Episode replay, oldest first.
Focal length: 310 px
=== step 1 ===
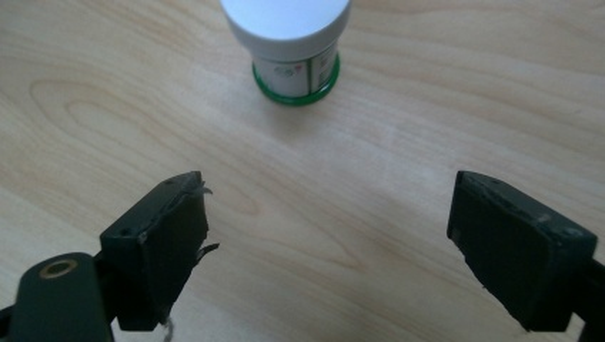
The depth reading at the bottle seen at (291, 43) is nine centimetres.
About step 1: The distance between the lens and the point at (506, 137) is thirteen centimetres.
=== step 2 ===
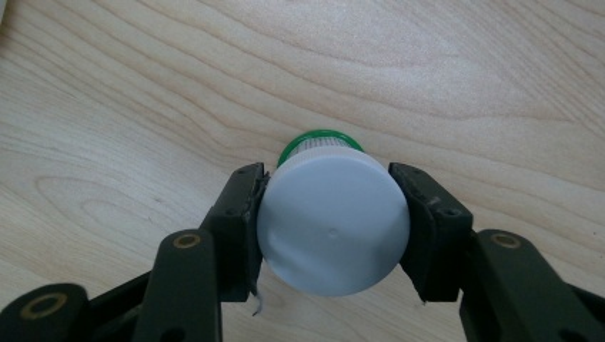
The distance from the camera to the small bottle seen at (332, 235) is eight centimetres.
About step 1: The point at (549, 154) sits thirteen centimetres from the camera.
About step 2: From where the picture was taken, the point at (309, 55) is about twelve centimetres away.
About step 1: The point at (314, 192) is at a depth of thirteen centimetres.
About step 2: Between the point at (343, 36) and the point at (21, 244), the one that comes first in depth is the point at (343, 36).
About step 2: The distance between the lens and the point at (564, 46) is twelve centimetres.
